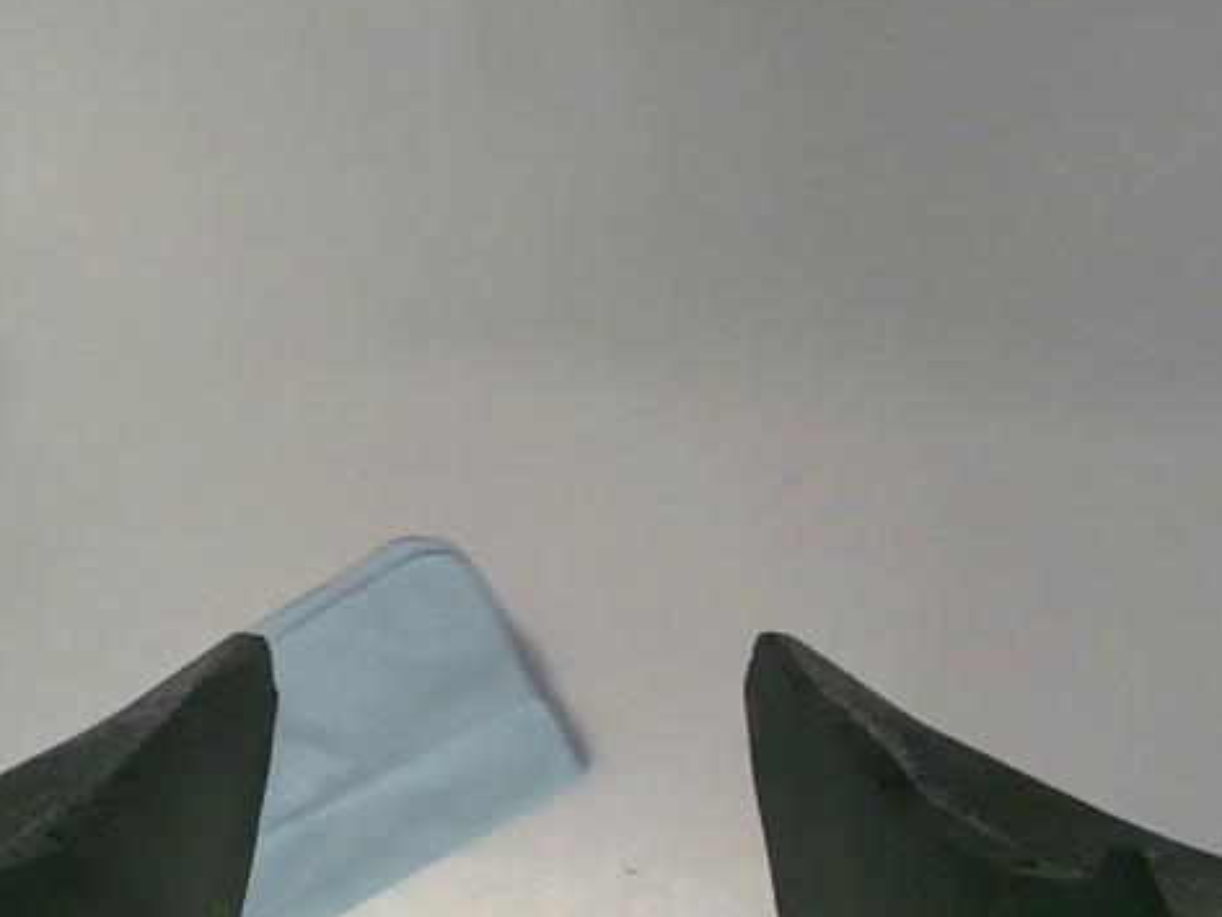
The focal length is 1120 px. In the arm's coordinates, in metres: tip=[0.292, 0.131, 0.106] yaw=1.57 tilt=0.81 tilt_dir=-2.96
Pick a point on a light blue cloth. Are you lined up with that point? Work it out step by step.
Light blue cloth: at (425, 747)
Where the gripper would land if lowered vertically: (594, 559)
Error right in the picture: about -0.039 m
Error up in the picture: about -0.044 m
Picture right, in the arm's axes = (cos(yaw), sin(yaw)) = (cos(1.57), sin(1.57)) = (0.001, 1.000)
Picture up, in the arm's axes = (-sin(yaw), cos(yaw)) = (-1.000, 0.001)
Move = error right * picture right + error up * picture up = -0.039 * (0.001, 1.000) + (-0.044) * (-1.000, 0.001) = (0.044, -0.039) m
Goal = tip + move = (0.292, 0.131) + (0.044, -0.039) = (0.336, 0.092) m
Length of the move = sqrt(0.044^2 + (-0.039)^2) = 0.059 m
Lined up (within 0.02 m)? 0.059 >= 0.02, so no
